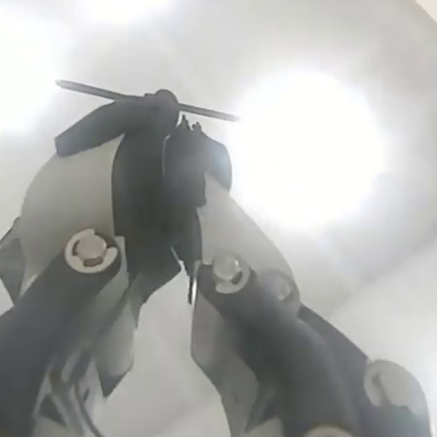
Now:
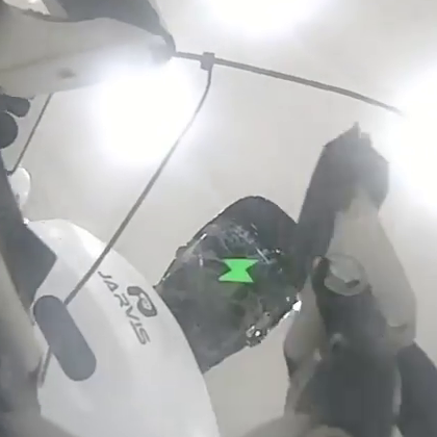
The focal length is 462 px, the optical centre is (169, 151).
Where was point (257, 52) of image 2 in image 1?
[116, 33]
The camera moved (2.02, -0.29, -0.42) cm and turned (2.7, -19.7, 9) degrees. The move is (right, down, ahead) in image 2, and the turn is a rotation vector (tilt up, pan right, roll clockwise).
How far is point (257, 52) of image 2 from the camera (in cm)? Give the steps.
Same point in image 1: (116, 33)
Lens distortion: small
Corrected for the turn = (116, 33) rotated by (-2.7, 19.7, -9) degrees = (260, 52)
Shift in x = 260 − 257 = 3 px, too small to triangulate
Estimated depth ≈ 286.2 cm
